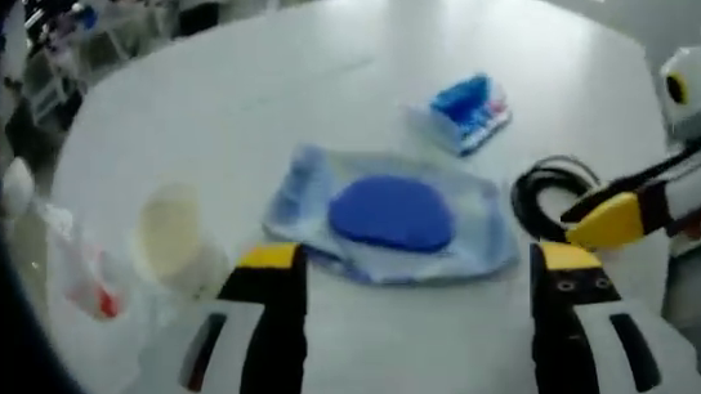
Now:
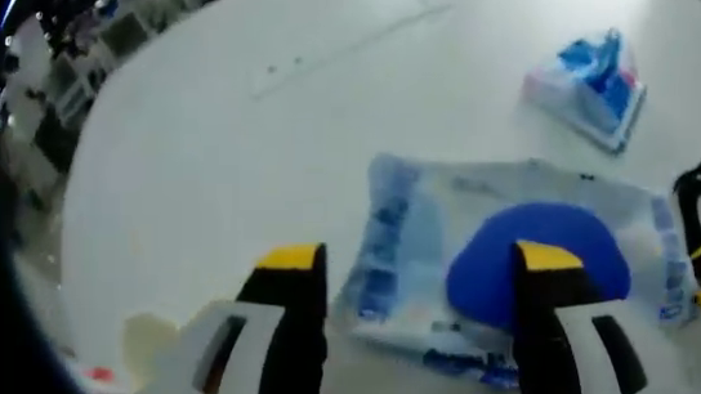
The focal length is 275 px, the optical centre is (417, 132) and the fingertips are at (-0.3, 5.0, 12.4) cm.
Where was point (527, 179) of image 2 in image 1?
[387, 163]
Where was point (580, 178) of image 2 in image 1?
[424, 165]
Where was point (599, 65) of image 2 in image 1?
[456, 98]
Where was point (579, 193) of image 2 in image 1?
[422, 174]
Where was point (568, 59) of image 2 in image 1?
[439, 96]
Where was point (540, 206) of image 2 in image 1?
[391, 178]
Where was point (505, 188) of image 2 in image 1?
[374, 167]
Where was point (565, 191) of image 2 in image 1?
[412, 172]
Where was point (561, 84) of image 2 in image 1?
[425, 112]
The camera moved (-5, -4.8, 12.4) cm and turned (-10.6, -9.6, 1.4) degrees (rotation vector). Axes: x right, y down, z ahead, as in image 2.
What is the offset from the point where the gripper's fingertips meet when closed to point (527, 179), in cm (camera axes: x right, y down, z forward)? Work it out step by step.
Match in image 1: (387, 163)
Lens distortion: too large to triangulate
Depth: about 15.5 cm
Right of the camera: about 6.7 cm
Down from the camera: about 2.8 cm
From the fingertips = (right, down, depth) - fingertips = (6.7, 2.8, 15.5) - (-0.3, 5.0, 12.4) = (7.0, -2.2, 3.1) cm
Would the fingertips close on that exact spot? no
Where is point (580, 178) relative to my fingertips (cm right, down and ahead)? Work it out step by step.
Match in image 1: (424, 165)
Lens distortion: too large to triangulate
Depth: about 15.3 cm
Right of the camera: about 10.6 cm
Down from the camera: about 2.9 cm
From the fingertips = (right, down, depth) - fingertips = (10.6, 2.9, 15.3) - (-0.3, 5.0, 12.4) = (10.9, -2.1, 2.9) cm
Would the fingertips close on that exact spot? no
